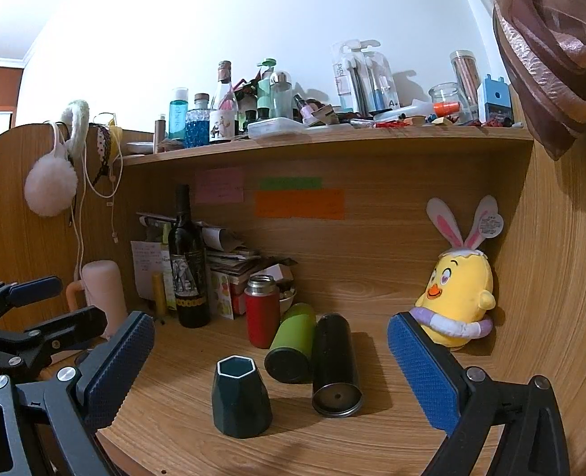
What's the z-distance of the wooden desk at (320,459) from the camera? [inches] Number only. 9.2
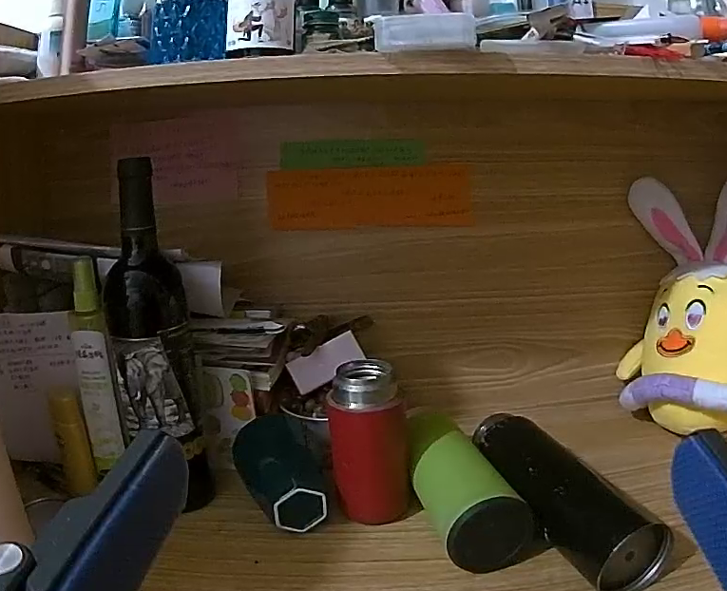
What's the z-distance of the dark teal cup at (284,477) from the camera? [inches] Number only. 17.3
